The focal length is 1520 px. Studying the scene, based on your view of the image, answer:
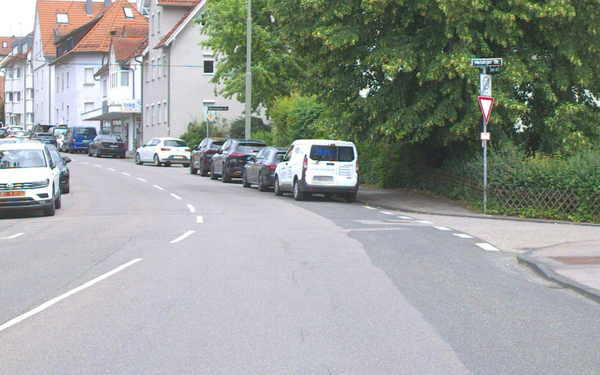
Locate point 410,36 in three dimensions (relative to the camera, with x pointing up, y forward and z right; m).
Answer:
(4.50, 45.32, 3.32)

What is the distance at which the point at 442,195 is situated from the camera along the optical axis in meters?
46.2

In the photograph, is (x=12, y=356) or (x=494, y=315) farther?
(x=494, y=315)

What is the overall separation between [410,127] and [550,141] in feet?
15.4

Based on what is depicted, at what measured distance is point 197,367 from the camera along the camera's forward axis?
34.3 ft

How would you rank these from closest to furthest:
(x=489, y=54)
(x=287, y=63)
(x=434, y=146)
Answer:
(x=489, y=54) → (x=434, y=146) → (x=287, y=63)

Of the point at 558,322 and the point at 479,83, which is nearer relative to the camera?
the point at 558,322

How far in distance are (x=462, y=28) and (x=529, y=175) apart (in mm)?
4478

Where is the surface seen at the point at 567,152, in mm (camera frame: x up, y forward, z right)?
(992, 42461, 7506)

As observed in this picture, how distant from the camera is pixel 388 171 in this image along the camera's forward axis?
52.1 meters

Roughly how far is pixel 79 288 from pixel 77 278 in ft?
4.67

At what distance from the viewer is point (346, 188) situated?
43.6 m

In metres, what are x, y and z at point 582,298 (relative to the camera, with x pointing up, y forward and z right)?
(-1.20, 16.52, 3.08)

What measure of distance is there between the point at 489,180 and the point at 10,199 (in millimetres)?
14455

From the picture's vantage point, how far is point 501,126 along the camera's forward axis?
133 feet

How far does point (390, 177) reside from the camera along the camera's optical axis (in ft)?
169

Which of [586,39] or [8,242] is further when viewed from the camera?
[586,39]

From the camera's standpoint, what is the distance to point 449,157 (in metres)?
46.9

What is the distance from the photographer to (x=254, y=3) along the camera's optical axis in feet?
257

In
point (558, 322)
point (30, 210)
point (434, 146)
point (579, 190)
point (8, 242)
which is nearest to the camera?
point (558, 322)

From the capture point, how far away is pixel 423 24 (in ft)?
140

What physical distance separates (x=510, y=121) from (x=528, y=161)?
4.42 feet

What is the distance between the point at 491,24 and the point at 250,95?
118 feet
